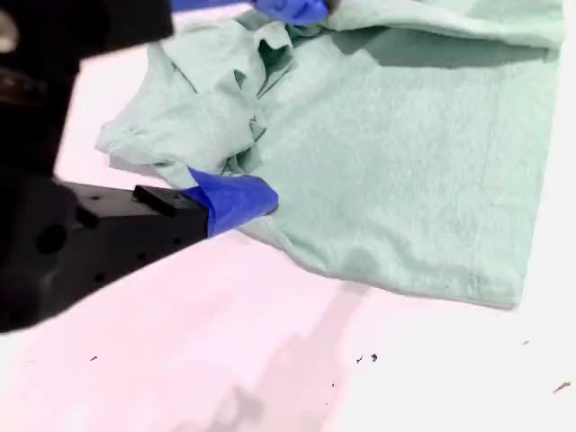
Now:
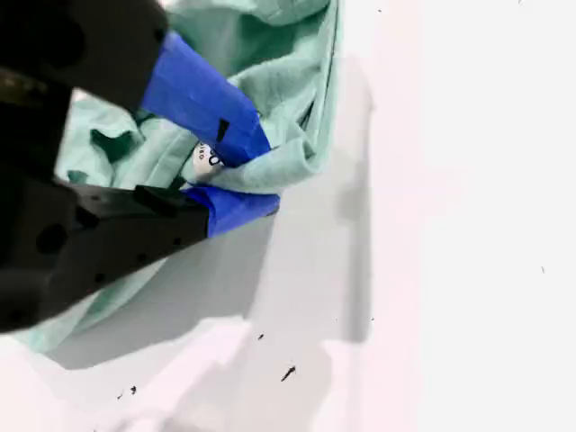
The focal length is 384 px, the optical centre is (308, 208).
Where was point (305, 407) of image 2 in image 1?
out of view
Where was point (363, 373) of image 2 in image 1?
out of view
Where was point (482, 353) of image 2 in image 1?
out of view
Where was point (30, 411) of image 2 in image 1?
[266, 369]
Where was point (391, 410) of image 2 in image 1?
out of view
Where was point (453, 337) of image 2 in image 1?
out of view
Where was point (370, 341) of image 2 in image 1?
out of view
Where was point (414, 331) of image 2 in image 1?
out of view
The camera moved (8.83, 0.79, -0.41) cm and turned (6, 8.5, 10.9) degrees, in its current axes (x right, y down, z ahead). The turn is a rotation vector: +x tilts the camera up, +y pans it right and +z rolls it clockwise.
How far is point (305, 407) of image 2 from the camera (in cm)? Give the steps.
Match in image 1: out of view, so can't triangulate
Depth ≈ 13.0 cm
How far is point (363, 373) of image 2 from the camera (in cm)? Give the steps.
Match in image 1: out of view, so can't triangulate
Depth ≈ 12.7 cm
